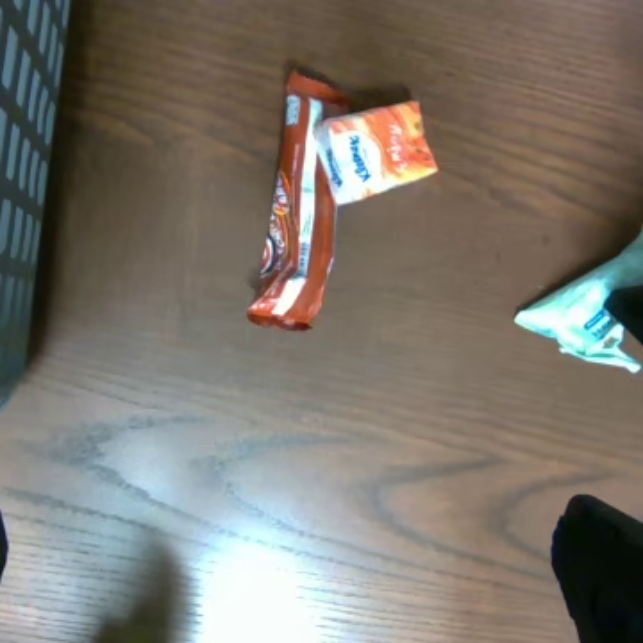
How much does the wrist need to advance for the fingertips to be even with the small orange packet at 300,229 (centimetres)? A rough figure will do. Answer in a sentence.
Answer: To be level with the small orange packet at 300,229, the gripper must still advance 29 centimeters.
Operator check: the small orange packet at 300,229 left or right of TCP? Answer in a sentence.
Answer: To line up with the small orange packet at 300,229, the gripper must shift right.
